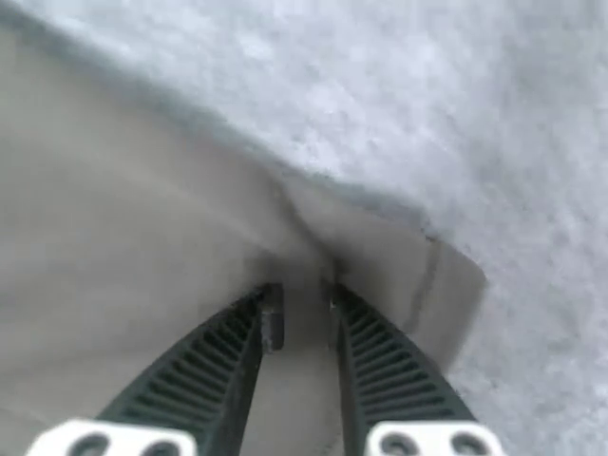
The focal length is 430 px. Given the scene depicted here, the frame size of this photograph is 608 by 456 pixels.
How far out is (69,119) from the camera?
0.364ft

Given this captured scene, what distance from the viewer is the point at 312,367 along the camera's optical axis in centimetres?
13.5

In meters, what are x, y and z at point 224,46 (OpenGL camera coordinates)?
(-0.023, 0.047, -0.111)

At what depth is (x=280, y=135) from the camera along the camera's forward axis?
0.117m

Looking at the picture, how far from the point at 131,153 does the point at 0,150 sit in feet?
0.108

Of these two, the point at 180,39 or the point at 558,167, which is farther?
the point at 558,167

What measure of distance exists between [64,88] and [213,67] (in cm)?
3.8

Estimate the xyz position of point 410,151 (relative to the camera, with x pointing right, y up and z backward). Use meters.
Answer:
(0.028, 0.022, -0.122)

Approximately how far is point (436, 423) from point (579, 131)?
0.326 ft

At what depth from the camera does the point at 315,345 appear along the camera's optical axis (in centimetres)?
13.3

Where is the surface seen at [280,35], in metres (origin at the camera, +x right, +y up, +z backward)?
(-0.009, 0.050, -0.112)

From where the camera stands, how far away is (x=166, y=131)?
0.377 feet

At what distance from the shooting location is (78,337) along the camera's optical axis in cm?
12.6

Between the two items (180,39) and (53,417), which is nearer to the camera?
(180,39)

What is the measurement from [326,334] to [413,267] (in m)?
0.034

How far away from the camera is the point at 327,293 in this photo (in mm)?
128

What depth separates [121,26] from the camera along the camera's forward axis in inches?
4.20

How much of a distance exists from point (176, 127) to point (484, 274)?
10.1cm

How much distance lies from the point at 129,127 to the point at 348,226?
64mm

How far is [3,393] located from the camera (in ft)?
0.416
